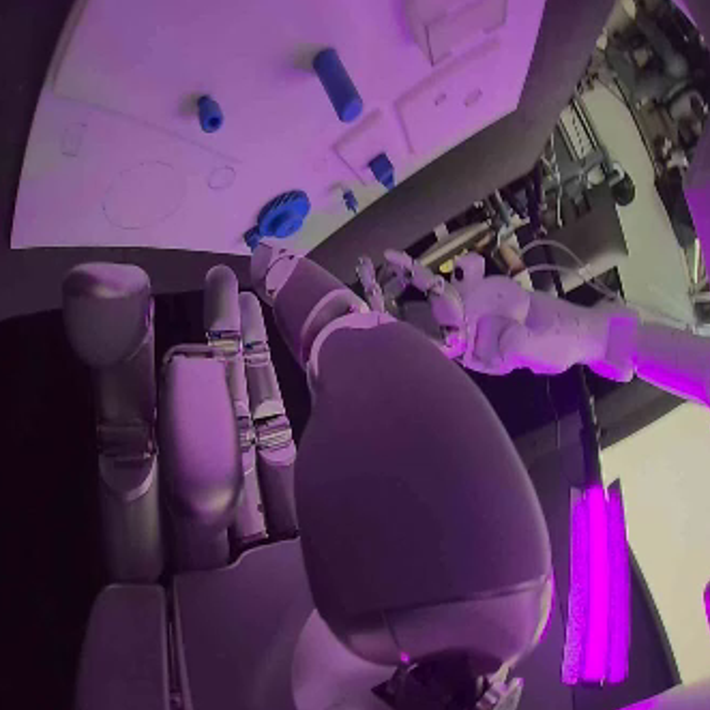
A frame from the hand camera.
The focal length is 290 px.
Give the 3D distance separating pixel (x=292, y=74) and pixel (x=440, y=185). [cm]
About 39.0 cm.
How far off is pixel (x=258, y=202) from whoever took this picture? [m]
0.261 m.
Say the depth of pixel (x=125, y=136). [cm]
I'd say 11.6 cm.
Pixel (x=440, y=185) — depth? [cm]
47.6 cm from the camera.
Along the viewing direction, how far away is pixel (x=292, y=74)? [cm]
I'd say 15.1 cm.
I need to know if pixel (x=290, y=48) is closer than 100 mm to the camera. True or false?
false
